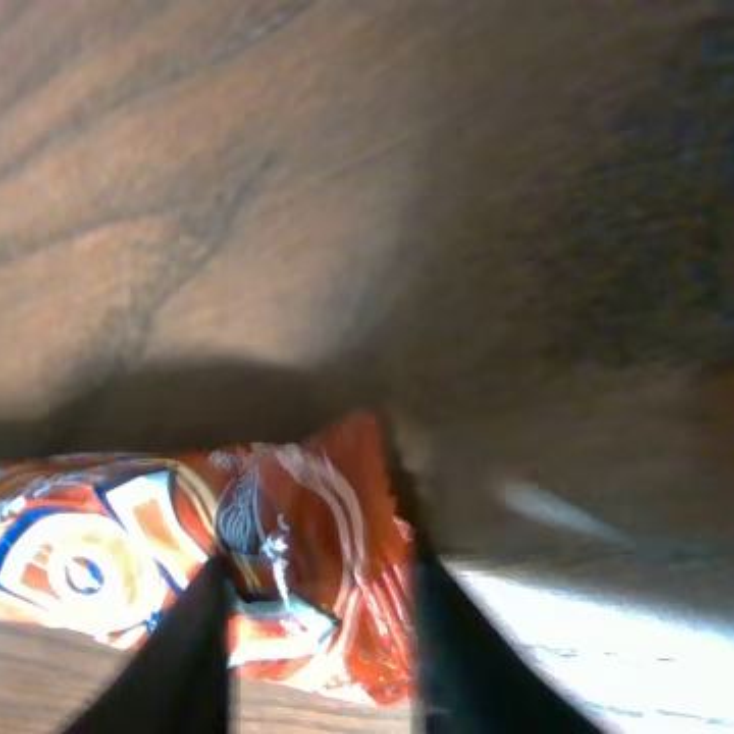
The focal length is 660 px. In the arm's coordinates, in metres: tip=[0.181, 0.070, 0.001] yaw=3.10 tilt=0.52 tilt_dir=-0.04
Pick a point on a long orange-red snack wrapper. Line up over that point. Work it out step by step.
Long orange-red snack wrapper: at (62, 541)
Going straight down, the gripper lands at: (302, 607)
Gap right in the image: about -0.044 m
Gap up in the image: about -0.003 m
Image right, in the arm's axes = (cos(yaw), sin(yaw)) = (cos(3.10), sin(3.10)) = (-0.999, 0.042)
Image up, in the arm's axes = (-sin(yaw), cos(yaw)) = (-0.042, -0.999)
Move = gap right * image right + gap up * image up = -0.044 * (-0.999, 0.042) + (-0.003) * (-0.042, -0.999) = (0.044, 0.001) m
Target = tip + move = (0.181, 0.070) + (0.044, 0.001) = (0.225, 0.071) m
Length of the move = sqrt(0.044^2 + 0.001^2) = 0.044 m
Lined up to begin with (within 0.02 m)? 0.044 >= 0.02, so no
